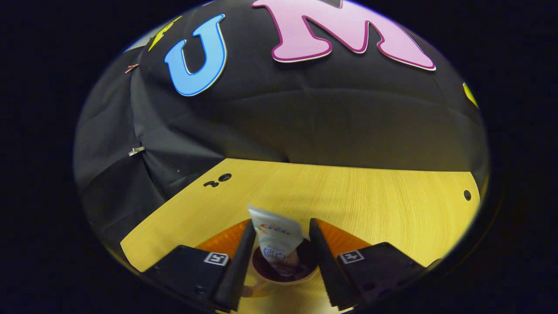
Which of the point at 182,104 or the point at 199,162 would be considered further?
the point at 199,162

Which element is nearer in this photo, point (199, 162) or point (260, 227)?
point (260, 227)

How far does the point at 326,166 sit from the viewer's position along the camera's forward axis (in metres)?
0.41

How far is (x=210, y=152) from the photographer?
0.57 meters

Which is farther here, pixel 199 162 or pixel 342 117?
pixel 199 162

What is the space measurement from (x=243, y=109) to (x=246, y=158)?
0.24 metres

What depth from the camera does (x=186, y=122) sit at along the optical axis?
17.67 inches

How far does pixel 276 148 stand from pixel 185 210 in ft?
1.23

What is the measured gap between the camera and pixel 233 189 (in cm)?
38.8

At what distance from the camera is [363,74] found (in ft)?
0.61

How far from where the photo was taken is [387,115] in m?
0.22

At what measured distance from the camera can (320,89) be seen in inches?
9.82

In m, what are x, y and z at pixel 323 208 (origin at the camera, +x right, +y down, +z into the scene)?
(0.095, 0.114, 0.273)

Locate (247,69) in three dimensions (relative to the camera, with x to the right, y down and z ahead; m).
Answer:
(-0.074, -0.245, 0.260)

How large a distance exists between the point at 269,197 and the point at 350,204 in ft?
0.62

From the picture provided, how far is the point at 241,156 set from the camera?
54.3 centimetres

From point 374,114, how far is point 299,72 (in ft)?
0.62
